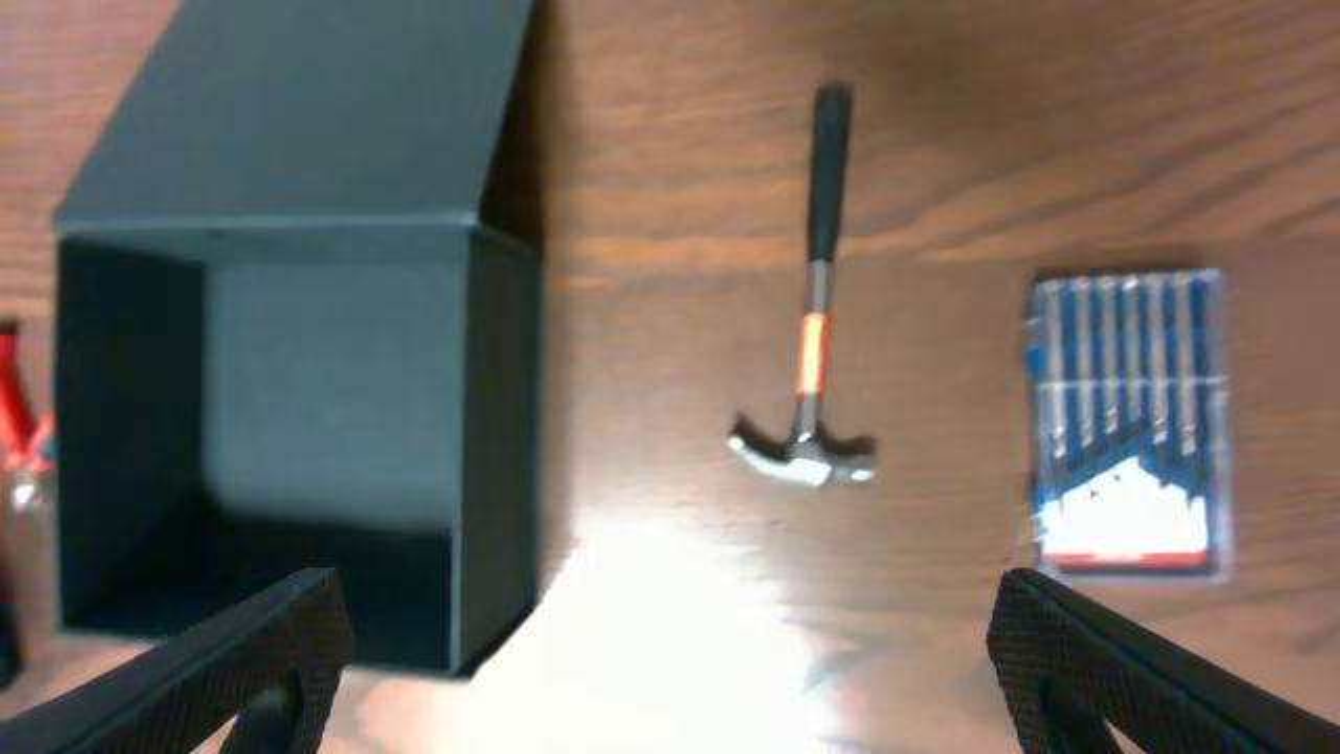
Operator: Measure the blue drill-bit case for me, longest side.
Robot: About 5.2 inches.
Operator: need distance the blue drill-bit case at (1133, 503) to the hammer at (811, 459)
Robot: About 5.5 inches.
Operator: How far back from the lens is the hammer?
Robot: About 12.5 inches.
